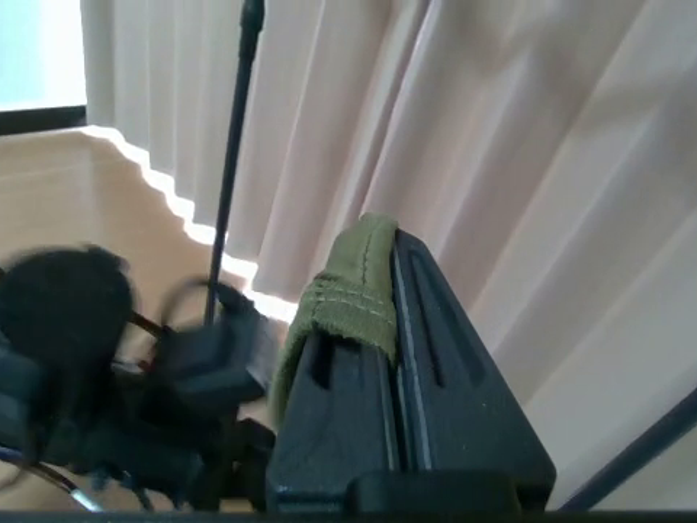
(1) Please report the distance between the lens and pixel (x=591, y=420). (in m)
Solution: 0.823
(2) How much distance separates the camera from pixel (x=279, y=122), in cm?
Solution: 101.9
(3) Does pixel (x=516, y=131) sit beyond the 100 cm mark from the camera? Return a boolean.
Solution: False
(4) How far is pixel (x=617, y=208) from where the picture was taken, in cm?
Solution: 65.8
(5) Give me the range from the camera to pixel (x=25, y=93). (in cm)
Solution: 161.4
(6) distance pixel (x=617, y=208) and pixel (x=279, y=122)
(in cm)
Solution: 67.7
